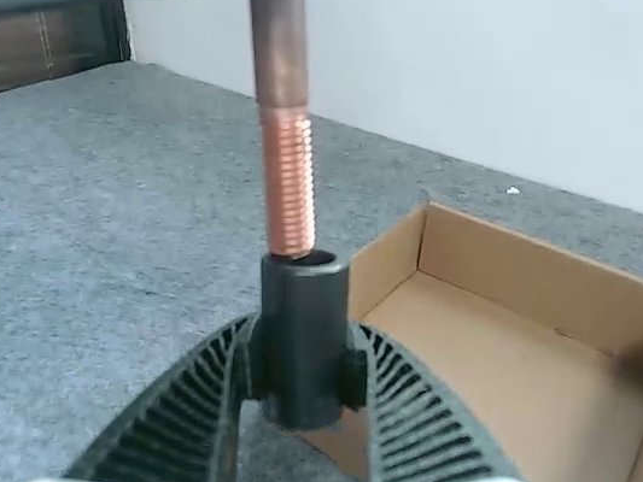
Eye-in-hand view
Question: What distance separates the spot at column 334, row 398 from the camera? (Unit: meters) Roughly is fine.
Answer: 0.12 meters.

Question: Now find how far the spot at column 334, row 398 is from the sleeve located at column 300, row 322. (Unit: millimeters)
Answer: 20 millimeters.

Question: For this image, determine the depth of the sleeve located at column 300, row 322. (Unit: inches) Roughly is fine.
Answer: 4 inches.

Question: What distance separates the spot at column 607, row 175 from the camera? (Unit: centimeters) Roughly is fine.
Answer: 42 centimeters.

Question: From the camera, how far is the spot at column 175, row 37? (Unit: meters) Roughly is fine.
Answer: 0.68 meters.

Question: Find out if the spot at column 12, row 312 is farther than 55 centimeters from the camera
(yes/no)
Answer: No.

